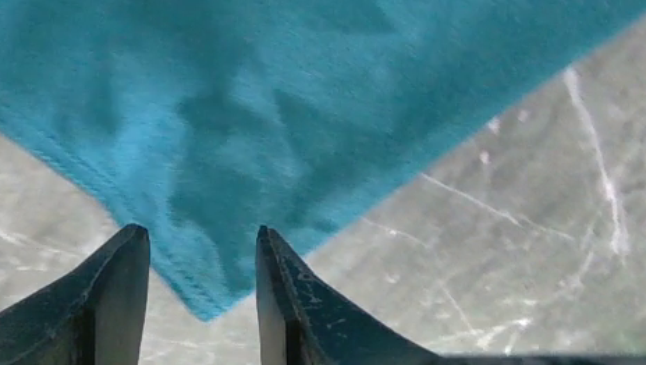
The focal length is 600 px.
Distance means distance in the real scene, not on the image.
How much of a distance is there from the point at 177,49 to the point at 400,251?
0.111m

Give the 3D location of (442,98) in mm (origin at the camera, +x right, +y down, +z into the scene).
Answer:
(34, -25, 182)

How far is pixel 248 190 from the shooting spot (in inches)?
7.04

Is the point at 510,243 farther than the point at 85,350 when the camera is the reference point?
Yes

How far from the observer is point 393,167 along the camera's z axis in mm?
193

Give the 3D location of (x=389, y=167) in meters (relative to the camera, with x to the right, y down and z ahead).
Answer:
(0.020, -0.005, 0.193)

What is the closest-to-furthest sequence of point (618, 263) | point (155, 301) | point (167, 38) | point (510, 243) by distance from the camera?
point (167, 38)
point (155, 301)
point (510, 243)
point (618, 263)

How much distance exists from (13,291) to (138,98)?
0.086 m

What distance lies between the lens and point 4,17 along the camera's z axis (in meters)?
0.136

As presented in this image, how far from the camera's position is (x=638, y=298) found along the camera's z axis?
27.2 centimetres

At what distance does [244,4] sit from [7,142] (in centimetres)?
7.6

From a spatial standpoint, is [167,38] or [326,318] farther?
[167,38]

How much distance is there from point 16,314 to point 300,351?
4.3 centimetres

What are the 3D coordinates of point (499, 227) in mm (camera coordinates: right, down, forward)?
(61, 16, 225)

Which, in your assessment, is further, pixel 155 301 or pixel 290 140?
pixel 155 301

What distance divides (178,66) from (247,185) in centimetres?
4.2

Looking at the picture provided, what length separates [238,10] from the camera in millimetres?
151

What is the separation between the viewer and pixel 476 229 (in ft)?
0.731

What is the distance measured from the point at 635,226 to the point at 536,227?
0.131 feet

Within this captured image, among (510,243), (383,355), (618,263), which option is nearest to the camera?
(383,355)

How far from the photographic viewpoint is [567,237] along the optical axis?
0.237m

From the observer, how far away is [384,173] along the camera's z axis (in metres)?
0.194

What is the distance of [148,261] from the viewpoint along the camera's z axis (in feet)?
0.452
